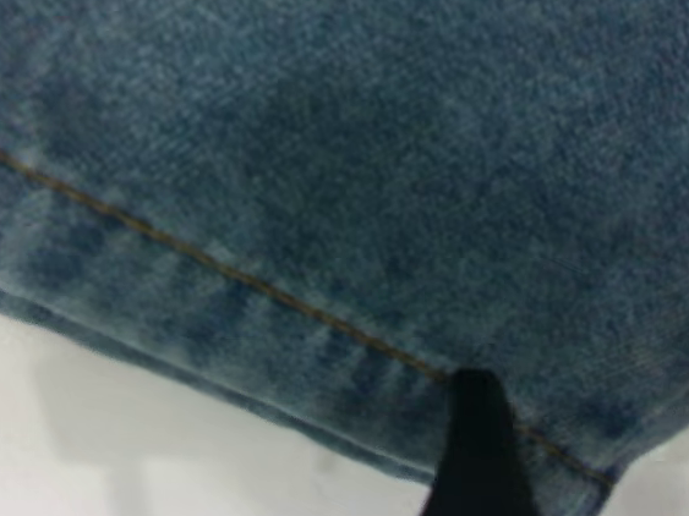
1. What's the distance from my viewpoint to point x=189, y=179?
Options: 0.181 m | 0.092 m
0.092 m
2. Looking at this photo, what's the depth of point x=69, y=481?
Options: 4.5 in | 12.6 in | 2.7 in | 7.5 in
4.5 in
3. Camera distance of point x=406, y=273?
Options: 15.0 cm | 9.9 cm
9.9 cm
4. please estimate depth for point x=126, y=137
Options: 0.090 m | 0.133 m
0.090 m
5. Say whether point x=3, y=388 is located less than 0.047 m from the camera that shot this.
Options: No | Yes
No
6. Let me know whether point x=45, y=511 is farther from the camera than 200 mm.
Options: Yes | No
No
